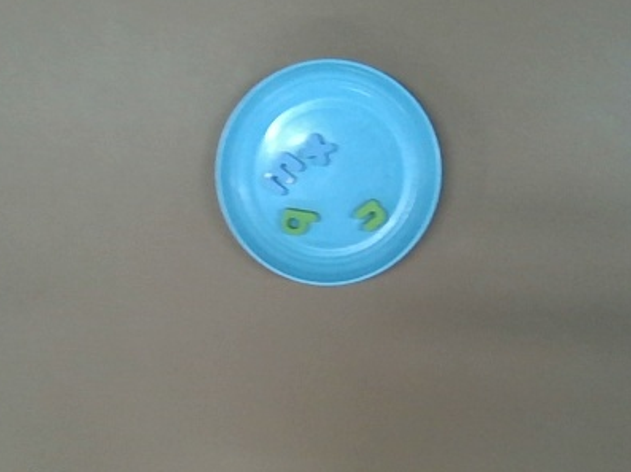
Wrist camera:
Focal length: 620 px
The camera is separated from point (294, 229) by 581 millimetres.
The camera sees point (375, 261) at a depth of 573 millimetres.
Relative to the camera, point (402, 423) sits at a depth of 612 millimetres.
A string stretched from point (377, 468) to point (312, 145) would measure 331 millimetres.
From the viewpoint of this photo, point (83, 145) is 587 millimetres away.
